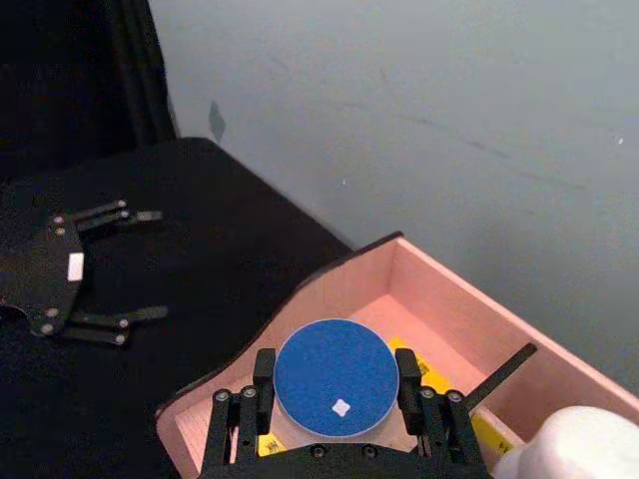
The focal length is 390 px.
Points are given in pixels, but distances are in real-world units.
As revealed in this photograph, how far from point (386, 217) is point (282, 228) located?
157mm

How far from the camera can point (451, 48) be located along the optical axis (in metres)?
0.284

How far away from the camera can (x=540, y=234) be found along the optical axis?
11.23 inches

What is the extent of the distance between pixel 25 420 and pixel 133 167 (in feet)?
1.444

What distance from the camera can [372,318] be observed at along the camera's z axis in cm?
28.7

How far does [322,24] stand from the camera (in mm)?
381

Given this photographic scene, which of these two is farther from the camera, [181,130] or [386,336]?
[181,130]

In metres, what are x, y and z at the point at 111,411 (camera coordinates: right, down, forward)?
(-0.167, 0.140, 0.316)

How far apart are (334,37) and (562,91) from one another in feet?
0.715

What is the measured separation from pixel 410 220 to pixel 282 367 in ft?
0.893

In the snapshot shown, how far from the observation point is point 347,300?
277mm

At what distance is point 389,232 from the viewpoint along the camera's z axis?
16.82 inches

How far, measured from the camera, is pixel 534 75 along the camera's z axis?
0.810ft

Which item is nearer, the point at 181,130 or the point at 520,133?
the point at 520,133

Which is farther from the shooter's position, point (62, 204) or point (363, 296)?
point (62, 204)

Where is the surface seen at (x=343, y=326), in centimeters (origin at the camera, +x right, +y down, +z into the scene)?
(1.1, 3.5, 16.0)

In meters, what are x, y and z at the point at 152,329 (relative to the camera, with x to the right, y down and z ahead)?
(-0.161, 0.088, 0.383)

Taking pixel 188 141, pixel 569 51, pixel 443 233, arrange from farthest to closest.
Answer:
pixel 188 141 → pixel 443 233 → pixel 569 51

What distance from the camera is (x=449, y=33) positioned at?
0.281 metres

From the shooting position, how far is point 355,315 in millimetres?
289

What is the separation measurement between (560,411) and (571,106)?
0.639ft

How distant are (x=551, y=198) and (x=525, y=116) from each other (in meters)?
0.059

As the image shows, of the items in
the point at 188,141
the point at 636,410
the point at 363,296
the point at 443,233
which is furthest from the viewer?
the point at 188,141
